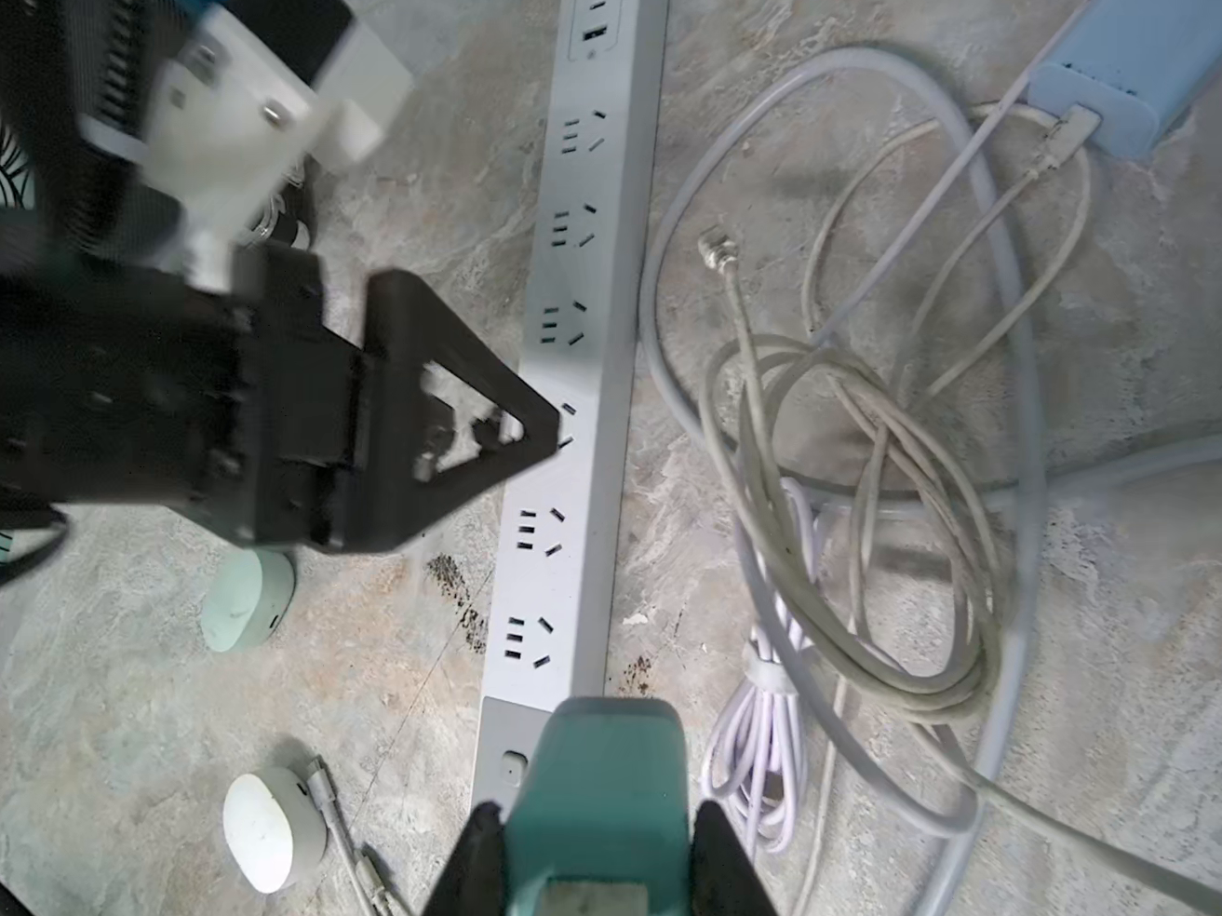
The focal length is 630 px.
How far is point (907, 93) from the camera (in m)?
0.252
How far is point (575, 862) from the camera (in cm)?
7.7
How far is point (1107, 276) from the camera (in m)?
0.215
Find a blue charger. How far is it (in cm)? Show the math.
Pixel: (1176, 13)
Edges: (1094, 0), (1200, 90)
Span in the image = √((1200 − 1094)² + (90 − 0)²) = 139 px
Physical span ≈ 4.4 cm
Depth = focal length × physical span ÷ span in the image = 630 × 4.4 ÷ 139 = 19.9 cm
